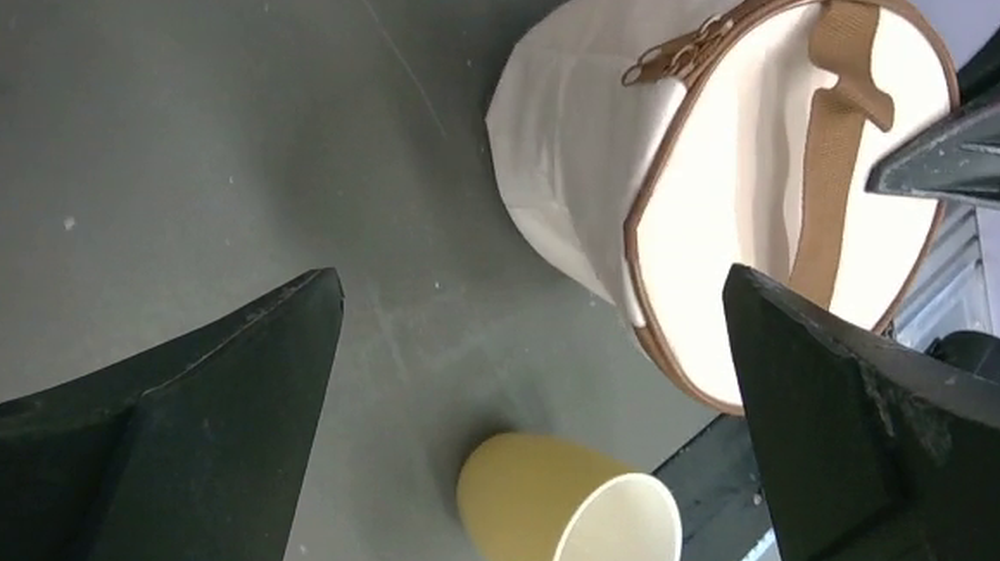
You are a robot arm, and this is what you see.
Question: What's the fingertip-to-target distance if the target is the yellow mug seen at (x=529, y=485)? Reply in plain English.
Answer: From the fingertips, the distance to the yellow mug seen at (x=529, y=485) comes to 210 millimeters.

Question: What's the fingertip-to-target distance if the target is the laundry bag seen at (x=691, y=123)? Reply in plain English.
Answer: From the fingertips, the distance to the laundry bag seen at (x=691, y=123) comes to 105 millimeters.

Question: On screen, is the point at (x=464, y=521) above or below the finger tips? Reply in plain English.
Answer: In the image, the point at (x=464, y=521) is below the finger tips.

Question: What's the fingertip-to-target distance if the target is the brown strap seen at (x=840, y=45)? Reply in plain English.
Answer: From the fingertips, the distance to the brown strap seen at (x=840, y=45) comes to 157 millimeters.

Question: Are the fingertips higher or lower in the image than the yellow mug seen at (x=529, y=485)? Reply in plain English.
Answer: The fingertips are higher in the image.

